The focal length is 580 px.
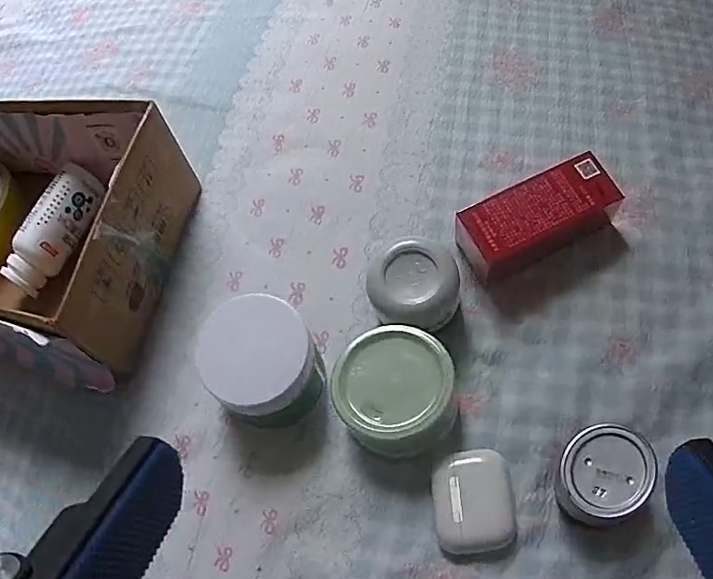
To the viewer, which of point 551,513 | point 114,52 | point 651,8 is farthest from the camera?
point 114,52

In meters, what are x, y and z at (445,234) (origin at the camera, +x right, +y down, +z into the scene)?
(0.060, -0.037, 0.383)

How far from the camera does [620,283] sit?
0.342 meters

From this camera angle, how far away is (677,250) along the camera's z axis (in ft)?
1.123

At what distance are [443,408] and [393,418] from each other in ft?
0.090

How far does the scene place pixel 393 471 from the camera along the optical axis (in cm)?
31.8

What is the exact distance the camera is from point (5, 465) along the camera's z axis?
0.357 metres

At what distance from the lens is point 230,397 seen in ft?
1.007

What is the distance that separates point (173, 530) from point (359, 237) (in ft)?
0.756

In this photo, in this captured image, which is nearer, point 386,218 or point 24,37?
point 386,218

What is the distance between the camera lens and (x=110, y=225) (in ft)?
1.083

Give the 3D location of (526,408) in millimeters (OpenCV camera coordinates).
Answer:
(98, 70, 320)

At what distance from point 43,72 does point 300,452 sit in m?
0.527

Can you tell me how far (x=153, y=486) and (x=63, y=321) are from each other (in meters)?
0.236

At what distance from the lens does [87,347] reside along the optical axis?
1.067ft

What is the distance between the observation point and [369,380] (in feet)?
1.027

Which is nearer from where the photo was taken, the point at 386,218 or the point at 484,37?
the point at 386,218

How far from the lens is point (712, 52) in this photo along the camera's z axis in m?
0.419

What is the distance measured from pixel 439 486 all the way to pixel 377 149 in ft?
0.819

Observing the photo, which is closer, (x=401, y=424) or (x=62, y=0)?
(x=401, y=424)

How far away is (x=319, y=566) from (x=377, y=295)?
159mm

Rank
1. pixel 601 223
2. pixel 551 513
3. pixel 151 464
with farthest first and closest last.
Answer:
pixel 601 223 > pixel 551 513 > pixel 151 464

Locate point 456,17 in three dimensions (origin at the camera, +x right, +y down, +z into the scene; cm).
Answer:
(8.7, -24.9, 47.7)
